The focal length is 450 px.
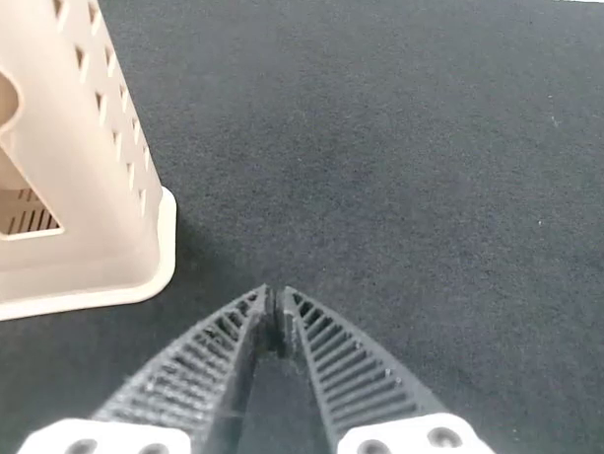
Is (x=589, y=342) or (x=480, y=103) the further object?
(x=480, y=103)

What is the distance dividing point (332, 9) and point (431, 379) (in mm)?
292

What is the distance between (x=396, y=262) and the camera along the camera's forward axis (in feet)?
0.712

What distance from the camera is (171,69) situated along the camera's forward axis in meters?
0.313

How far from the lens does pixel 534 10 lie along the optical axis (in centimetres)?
34.8

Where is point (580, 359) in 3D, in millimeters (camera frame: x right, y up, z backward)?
(117, -55, -188)

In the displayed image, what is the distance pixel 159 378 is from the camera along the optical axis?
0.310ft

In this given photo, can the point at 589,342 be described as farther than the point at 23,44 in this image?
Yes

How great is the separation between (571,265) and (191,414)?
0.199m

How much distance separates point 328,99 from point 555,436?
0.217 metres

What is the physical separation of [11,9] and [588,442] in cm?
22.7

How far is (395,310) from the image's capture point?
0.663 feet

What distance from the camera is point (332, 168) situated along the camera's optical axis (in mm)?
255

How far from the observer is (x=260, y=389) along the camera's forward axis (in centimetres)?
18.4

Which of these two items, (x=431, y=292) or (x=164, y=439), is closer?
(x=164, y=439)

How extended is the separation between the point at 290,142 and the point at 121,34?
0.580ft

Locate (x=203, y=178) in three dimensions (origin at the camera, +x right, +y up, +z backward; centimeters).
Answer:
(-5.6, 2.8, -25.2)

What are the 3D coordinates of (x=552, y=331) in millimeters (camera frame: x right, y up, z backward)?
(109, -45, -196)

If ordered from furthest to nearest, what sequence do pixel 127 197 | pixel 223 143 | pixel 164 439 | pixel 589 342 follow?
pixel 223 143, pixel 589 342, pixel 127 197, pixel 164 439

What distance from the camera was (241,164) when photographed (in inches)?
10.15

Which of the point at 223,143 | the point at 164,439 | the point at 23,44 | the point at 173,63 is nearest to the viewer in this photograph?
the point at 164,439

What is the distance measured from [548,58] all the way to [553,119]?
0.213 feet

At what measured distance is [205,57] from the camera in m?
0.320
